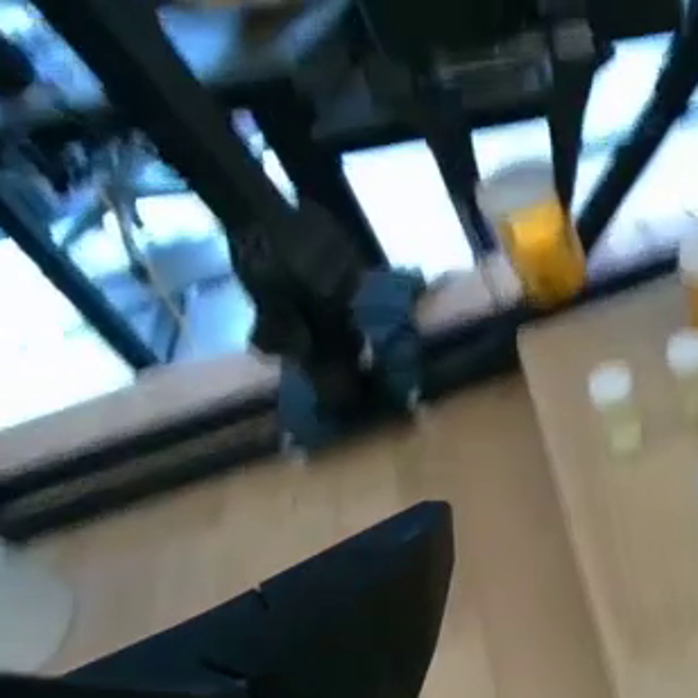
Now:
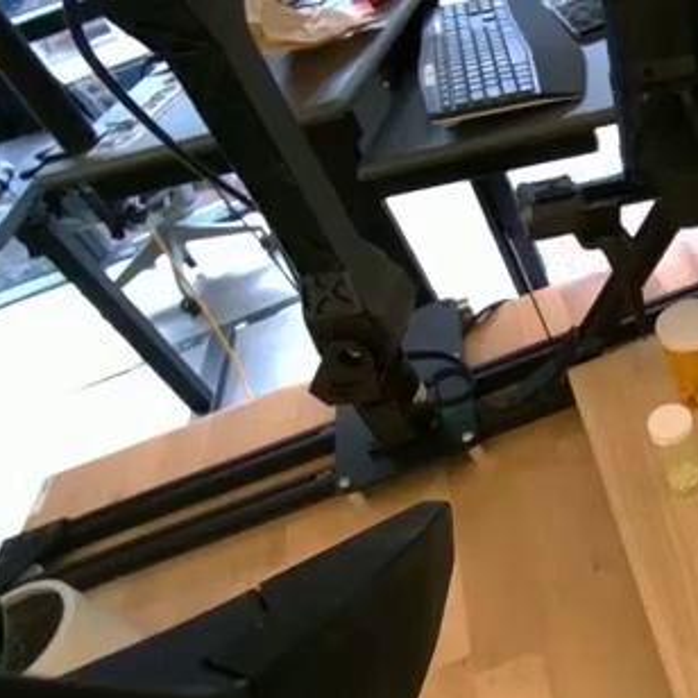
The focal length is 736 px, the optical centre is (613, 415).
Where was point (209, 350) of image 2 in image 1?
[158, 314]
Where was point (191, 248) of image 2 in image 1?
[140, 208]
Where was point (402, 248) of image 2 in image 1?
[353, 210]
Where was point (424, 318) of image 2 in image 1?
[376, 282]
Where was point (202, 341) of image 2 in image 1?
[151, 305]
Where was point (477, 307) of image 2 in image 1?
[429, 272]
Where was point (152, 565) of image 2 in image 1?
[85, 522]
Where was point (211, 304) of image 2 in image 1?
[161, 267]
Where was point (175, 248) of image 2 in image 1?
[123, 207]
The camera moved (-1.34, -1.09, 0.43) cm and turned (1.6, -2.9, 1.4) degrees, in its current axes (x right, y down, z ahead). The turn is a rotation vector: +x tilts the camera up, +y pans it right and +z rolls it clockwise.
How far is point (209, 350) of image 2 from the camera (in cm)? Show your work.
In image 1: (158, 314)
Lens distortion: small
Corrected for the turn = (158, 314) rotated by (-1.6, 2.9, -1.4) degrees = (207, 348)
Shift in x = 207 - 209 = -2 px, too small to triangulate
Depth by eye ≈ 248.0 cm
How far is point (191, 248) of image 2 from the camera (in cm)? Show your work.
In image 1: (140, 208)
Lens distortion: small
Corrected for the turn = (140, 208) rotated by (-1.6, 2.9, -1.4) degrees = (190, 247)
Shift in x = 190 - 191 = -1 px, too small to triangulate
Depth by eye ≈ 304.8 cm
